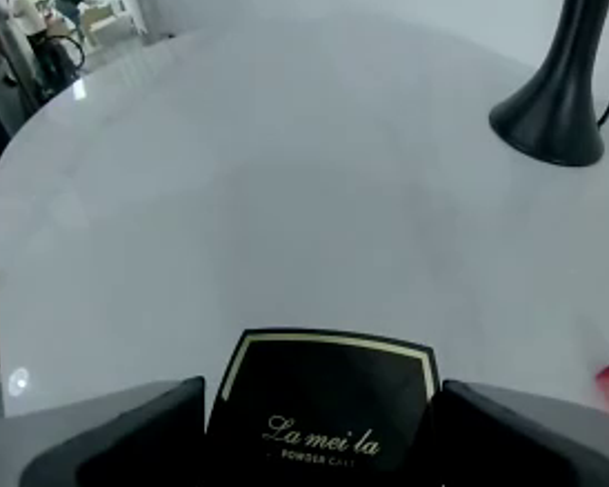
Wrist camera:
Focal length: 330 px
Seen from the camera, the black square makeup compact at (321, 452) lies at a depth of 9cm.
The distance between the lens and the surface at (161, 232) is 21cm.
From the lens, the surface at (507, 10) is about 30cm away.
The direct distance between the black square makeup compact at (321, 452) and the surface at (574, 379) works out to 12cm.
